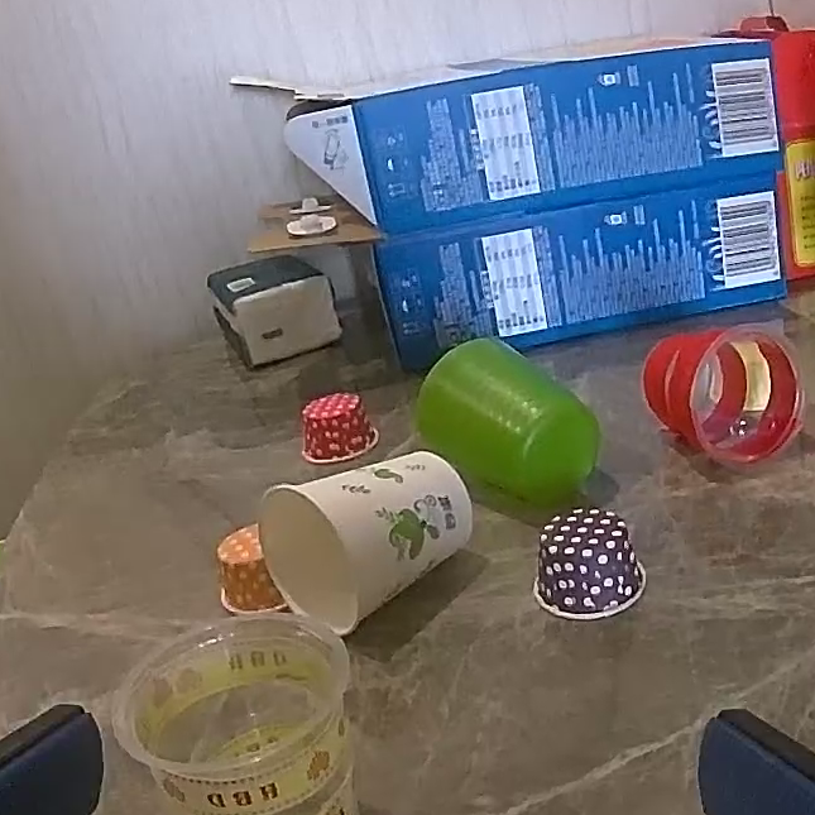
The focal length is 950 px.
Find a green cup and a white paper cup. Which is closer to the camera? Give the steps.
Green cup: pixel (493, 411), depth ~ 47.8 cm
White paper cup: pixel (346, 542), depth ~ 39.2 cm
Depths: 39.2 < 47.8
Answer: white paper cup
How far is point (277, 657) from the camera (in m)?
0.313
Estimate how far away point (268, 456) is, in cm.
63.1
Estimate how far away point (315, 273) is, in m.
0.792
